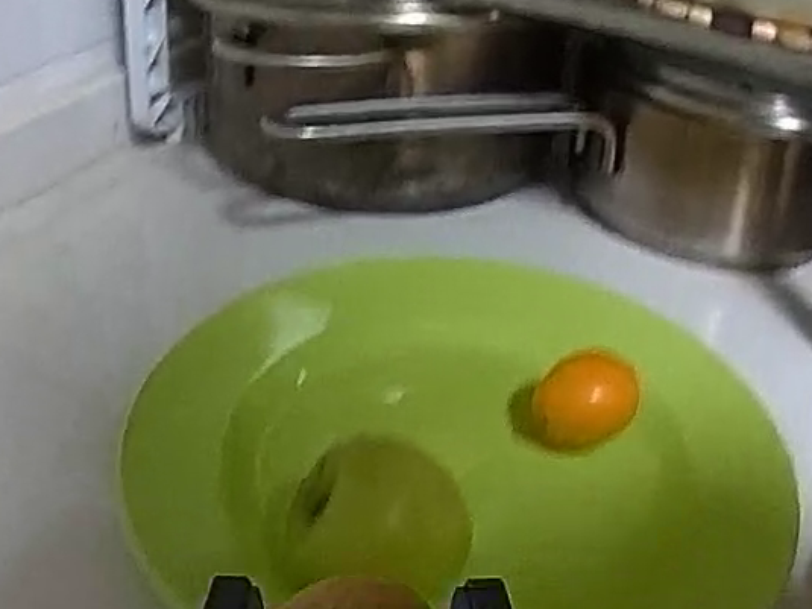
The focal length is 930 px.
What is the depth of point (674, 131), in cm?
39.9
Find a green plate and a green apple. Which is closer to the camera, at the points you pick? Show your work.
Green plate: at (648, 553), depth ≈ 27.6 cm
Green apple: at (378, 504), depth ≈ 23.7 cm
Depths: 23.7 < 27.6
Closer to the camera: green apple
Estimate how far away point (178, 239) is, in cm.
43.7
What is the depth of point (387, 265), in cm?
38.2
